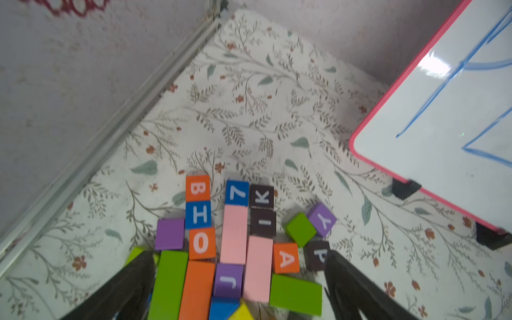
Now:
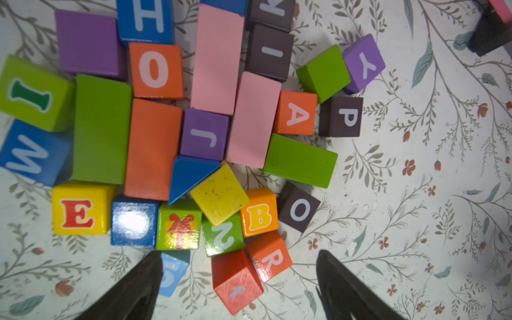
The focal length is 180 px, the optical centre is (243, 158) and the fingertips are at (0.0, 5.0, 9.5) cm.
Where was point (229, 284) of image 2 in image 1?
out of view
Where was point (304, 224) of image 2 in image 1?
out of view
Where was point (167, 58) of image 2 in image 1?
[207, 234]
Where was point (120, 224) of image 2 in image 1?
out of view
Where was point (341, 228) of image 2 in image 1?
out of view
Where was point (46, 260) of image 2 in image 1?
out of view
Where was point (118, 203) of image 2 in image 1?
out of view
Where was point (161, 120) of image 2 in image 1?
[203, 273]
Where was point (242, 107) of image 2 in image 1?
[250, 258]
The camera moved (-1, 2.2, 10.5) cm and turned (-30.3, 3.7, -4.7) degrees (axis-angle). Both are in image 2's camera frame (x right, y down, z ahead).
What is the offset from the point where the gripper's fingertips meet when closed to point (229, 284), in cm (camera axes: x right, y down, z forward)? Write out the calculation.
Same point in image 1: out of view, so can't triangulate
Depth ≈ 13.0 cm
Right of the camera ≈ -1.0 cm
Down from the camera ≈ 8.6 cm
Offset = (right, down, depth) - fingertips = (-1.0, 8.6, 13.0) - (0.0, 5.0, 9.5) = (-1.0, 3.6, 3.5) cm
Between the fingers? no
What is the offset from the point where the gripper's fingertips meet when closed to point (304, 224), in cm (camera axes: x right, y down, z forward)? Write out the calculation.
Same point in image 1: out of view, so can't triangulate
Depth ≈ 15.2 cm
Right of the camera ≈ 5.2 cm
Down from the camera ≈ 5.3 cm
Offset = (right, down, depth) - fingertips = (5.2, 5.3, 15.2) - (0.0, 5.0, 9.5) = (5.2, 0.3, 5.7) cm
Between the fingers? no
